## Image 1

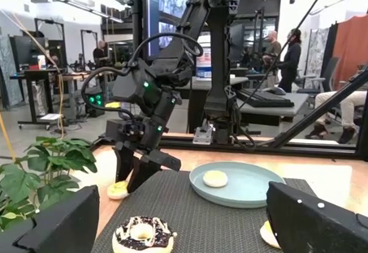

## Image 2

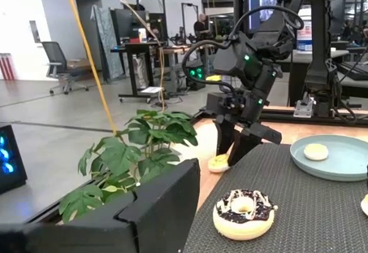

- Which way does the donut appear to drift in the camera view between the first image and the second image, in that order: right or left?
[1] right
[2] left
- 1
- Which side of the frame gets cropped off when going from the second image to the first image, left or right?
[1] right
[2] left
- 2
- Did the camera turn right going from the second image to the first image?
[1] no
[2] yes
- 2
